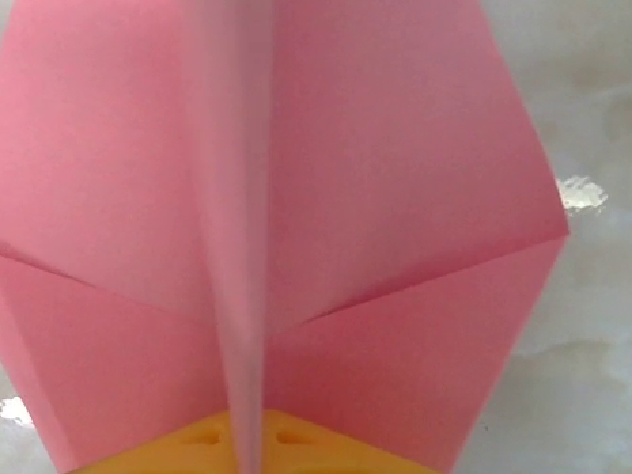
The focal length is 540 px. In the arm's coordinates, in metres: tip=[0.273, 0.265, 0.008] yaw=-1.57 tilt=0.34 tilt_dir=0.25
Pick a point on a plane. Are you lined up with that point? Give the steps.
Plane: at (249, 173)
Where the gripper would land: (253, 431)
Error right in the image ≈ 0.000 m
Error up in the image ≈ 0.045 m
Image right, in the arm's axes = (cos(yaw), sin(yaw)) = (cos(-1.57), sin(-1.57)) = (0.001, -1.000)
Image up, in the arm's axes = (-sin(yaw), cos(yaw)) = (1.000, 0.001)
Move = error right × image right + error up × image up = 0.000 × (0.001, -1.000) + 0.045 × (1.000, 0.001) = (0.045, 0.000) m
Target = tip + move = (0.273, 0.265) + (0.045, 0.000) = (0.318, 0.265) m
Distance to move = √(0.045² + 0.000²) = 0.045 m
Lined up (within 0.02 m)? 0.045 ≥ 0.02, so no
